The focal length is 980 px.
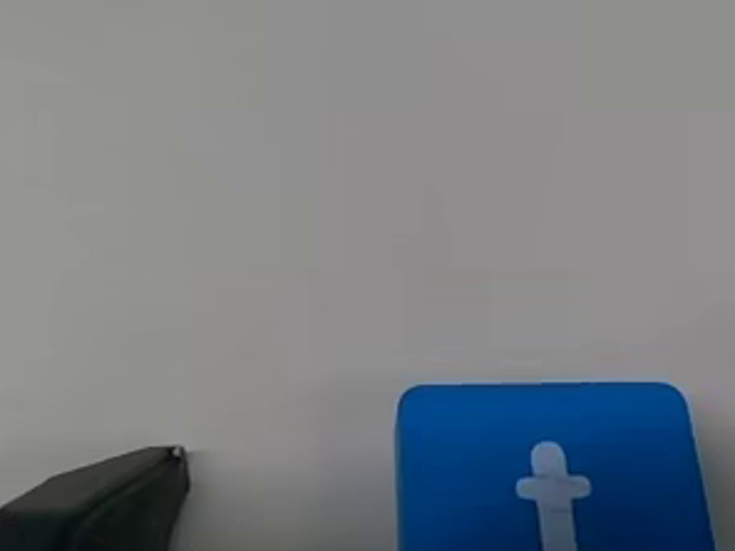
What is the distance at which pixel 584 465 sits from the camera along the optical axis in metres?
0.098

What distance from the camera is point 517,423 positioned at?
0.100m

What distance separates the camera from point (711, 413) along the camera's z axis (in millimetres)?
113

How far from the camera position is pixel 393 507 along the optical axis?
0.105 metres

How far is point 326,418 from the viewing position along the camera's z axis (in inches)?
4.34

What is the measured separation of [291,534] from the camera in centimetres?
10.2

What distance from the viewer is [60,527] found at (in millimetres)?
73

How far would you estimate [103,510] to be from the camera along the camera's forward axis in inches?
3.07

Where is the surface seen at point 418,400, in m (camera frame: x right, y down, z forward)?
(0.005, 0.013, 0.102)

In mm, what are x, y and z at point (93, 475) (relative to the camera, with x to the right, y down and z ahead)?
(-24, 18, 86)

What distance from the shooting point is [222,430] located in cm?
10.8
